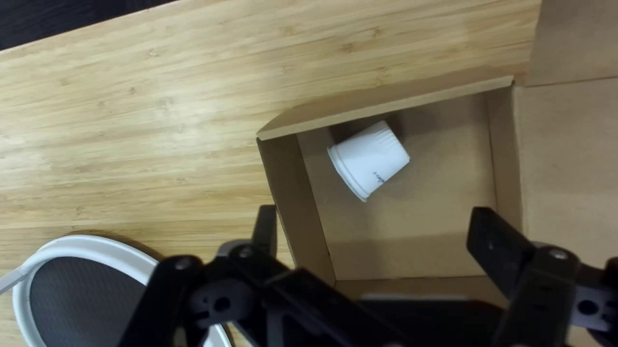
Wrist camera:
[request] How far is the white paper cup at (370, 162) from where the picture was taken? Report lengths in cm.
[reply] Estimated at 24.6 centimeters.
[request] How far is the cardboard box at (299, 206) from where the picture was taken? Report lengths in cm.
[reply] Estimated at 28.4 centimeters.
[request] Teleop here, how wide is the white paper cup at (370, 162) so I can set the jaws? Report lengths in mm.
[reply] Best guess: 47 millimeters.
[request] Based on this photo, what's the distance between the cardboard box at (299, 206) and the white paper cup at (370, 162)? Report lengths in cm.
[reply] About 7.2 centimeters apart.
